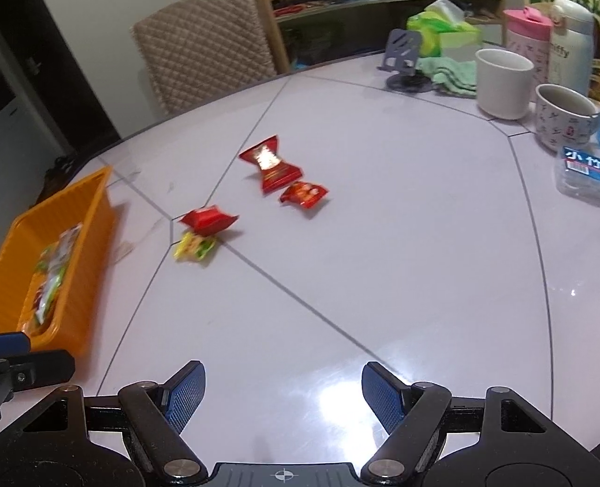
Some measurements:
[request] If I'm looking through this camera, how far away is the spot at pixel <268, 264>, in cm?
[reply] 32.7 centimeters.
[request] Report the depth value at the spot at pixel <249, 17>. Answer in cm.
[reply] 100.2 centimeters.
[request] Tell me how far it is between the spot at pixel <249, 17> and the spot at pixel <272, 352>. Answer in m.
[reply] 1.144 meters.
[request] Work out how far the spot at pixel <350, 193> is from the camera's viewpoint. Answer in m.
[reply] 0.367 meters.
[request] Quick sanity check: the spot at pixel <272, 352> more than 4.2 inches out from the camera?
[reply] Yes.
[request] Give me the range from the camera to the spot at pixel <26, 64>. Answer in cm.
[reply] 204.7 centimeters.
